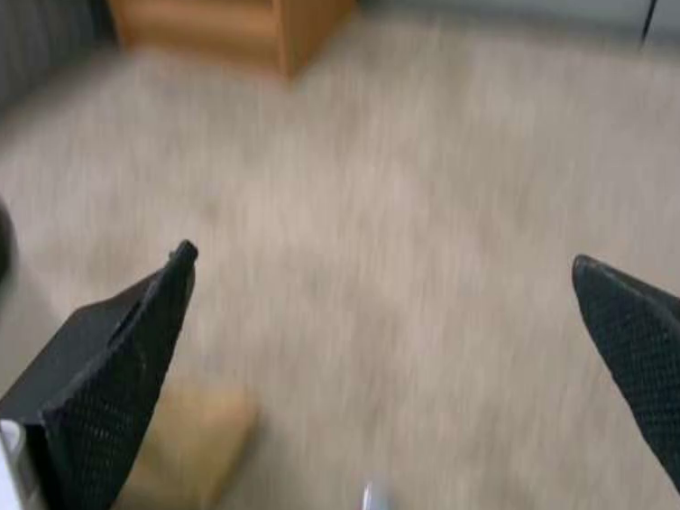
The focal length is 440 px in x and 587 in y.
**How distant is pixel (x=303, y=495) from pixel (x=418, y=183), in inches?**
It comes to 13.1 inches.

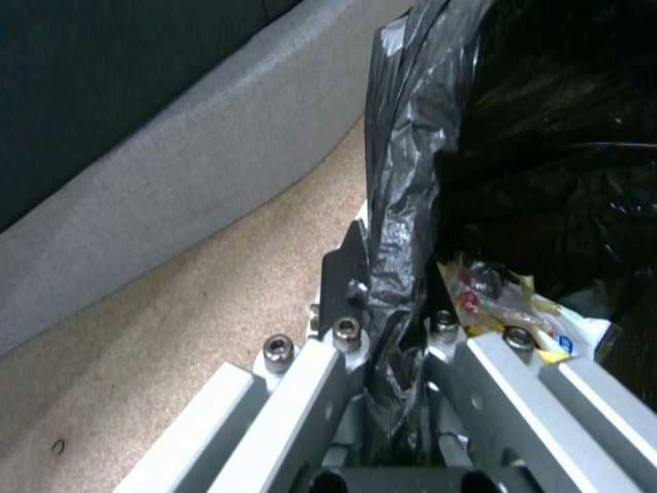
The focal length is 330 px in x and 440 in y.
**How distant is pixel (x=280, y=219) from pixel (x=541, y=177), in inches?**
It comes to 15.0 inches.

